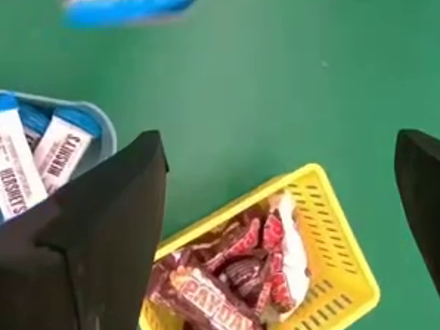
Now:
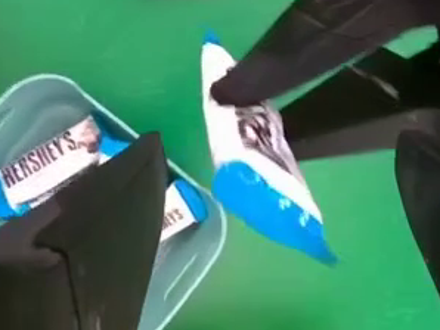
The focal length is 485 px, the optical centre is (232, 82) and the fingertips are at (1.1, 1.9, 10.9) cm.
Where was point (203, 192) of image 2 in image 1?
[82, 106]
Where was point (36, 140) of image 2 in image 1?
out of view
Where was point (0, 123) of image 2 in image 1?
out of view
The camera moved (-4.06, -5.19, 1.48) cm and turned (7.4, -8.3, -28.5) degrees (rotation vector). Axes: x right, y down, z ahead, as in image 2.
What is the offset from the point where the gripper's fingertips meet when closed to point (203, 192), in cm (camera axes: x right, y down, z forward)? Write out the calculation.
Match in image 1: (82, 106)
Lens distortion: small
With the camera's turn undone = (82, 106) rotated by (-7.4, 8.3, 28.5) degrees = (144, 109)
Disparity in y = 109 − 192 = -83 px
Pixels from centre = 109 − 82 = 27 px
Depth = (focal length × move down − pixels from centre × move ahead) ÷ disparity = (485 × (-5.19) − 27 × 1.48) ÷ (-83) = (-2517.15 − 39.96) ÷ (-83) = -2557.11 ÷ (-83) = 30.8 cm
Right of the camera = (x − centre x) × depth ÷ focal length = (203 − 232) × 30.8 ÷ 485 = -1.8 cm
Down from the camera = (y − centre y) × depth ÷ focal length = (192 − 82) × 30.8 ÷ 485 = 7.0 cm
Offset = (right, down, depth) − fingertips = (-1.8, 7.0, 30.8) − (1.1, 1.9, 10.9) = (-2.9, 5.1, 19.9) cm
Would the fingertips close on that exact spot? no
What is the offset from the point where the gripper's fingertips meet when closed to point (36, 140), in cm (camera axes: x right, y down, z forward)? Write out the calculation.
Match in image 1: out of view, so can't triangulate
Depth ≈ 32.2 cm
Right of the camera = (x − centre x) × depth ÷ focal length = (36 − 232) × 32.2 ÷ 485 = -13.0 cm
Down from the camera = (y − centre y) × depth ÷ focal length = (140 − 82) × 32.2 ÷ 485 = 3.9 cm
Offset = (right, down, depth) − fingertips = (-13.0, 3.9, 32.2) − (1.1, 1.9, 10.9) = (-14.1, 2.0, 21.3) cm
Would the fingertips close on that exact spot? no
